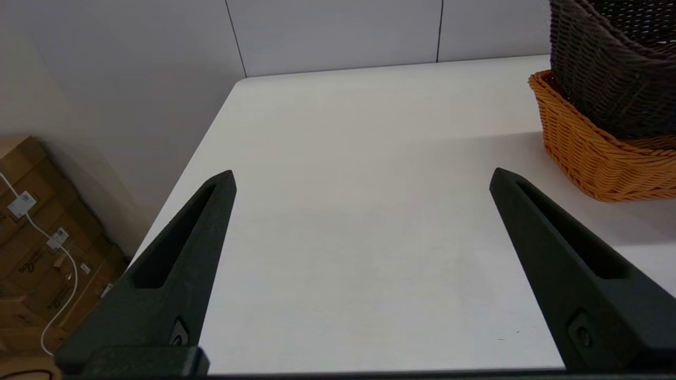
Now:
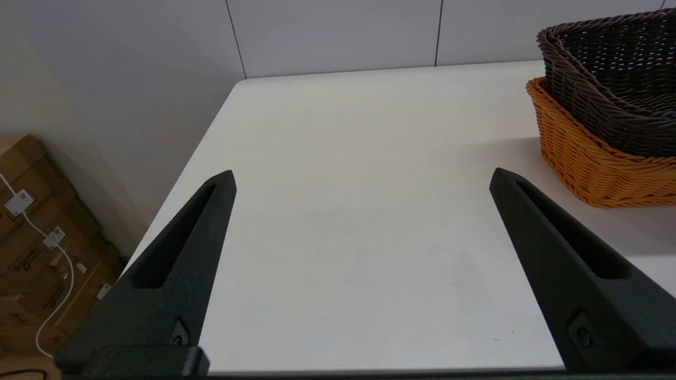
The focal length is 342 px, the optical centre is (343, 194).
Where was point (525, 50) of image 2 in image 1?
[527, 44]
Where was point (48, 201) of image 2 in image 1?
[51, 202]
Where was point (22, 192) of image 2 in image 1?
[25, 193]
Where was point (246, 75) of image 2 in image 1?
[246, 74]
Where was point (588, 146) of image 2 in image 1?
[593, 140]
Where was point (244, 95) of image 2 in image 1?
[244, 94]
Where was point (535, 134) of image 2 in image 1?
[538, 128]
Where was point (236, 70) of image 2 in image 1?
[236, 69]
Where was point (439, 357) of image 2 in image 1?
[442, 356]
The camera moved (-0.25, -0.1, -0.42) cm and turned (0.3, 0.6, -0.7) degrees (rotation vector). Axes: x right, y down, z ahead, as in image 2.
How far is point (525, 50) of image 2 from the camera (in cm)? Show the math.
In image 1: (527, 44)
Lens distortion: small
With the camera's turn undone = (527, 44) rotated by (-0.3, -0.6, 0.7) degrees = (524, 49)
Parallax in x = 524 - 525 = -1 px, too small to triangulate
Depth ≈ 69.5 cm
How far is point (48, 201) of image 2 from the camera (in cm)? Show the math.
In image 1: (51, 202)
Lens distortion: small
With the camera's turn undone = (51, 202) rotated by (-0.3, -0.6, 0.7) degrees = (45, 200)
Parallax in x = 45 - 48 = -3 px, too small to triangulate
Depth ≈ 65.3 cm
